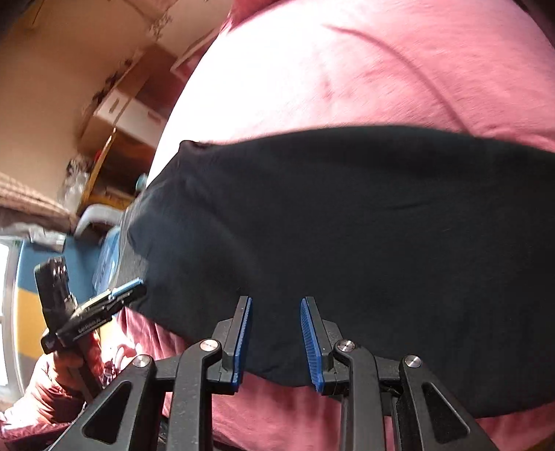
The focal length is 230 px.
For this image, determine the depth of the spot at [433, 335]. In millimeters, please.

99 mm

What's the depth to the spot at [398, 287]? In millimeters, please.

123 mm

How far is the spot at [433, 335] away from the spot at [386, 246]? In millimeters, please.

66 mm

